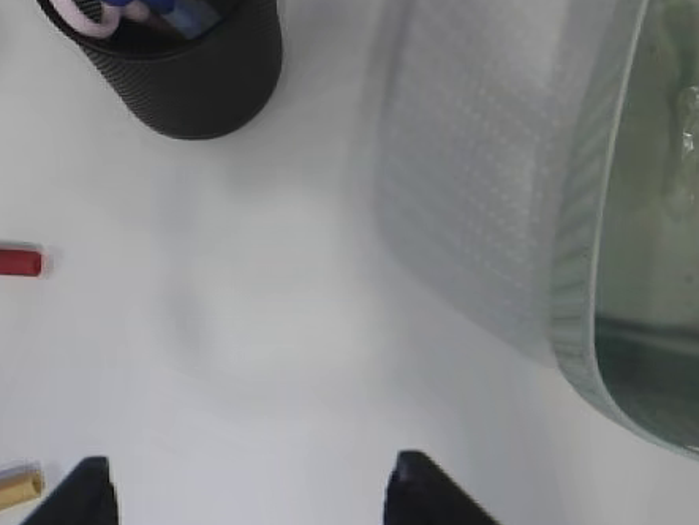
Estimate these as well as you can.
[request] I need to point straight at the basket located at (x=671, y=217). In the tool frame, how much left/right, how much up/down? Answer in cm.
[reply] 18.0 cm to the right, 2.5 cm down.
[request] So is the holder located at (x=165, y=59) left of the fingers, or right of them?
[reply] Left.
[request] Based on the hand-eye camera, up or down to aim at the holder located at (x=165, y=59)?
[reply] Up.
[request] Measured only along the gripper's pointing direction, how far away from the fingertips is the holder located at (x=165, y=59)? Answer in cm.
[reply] 16.8 cm.
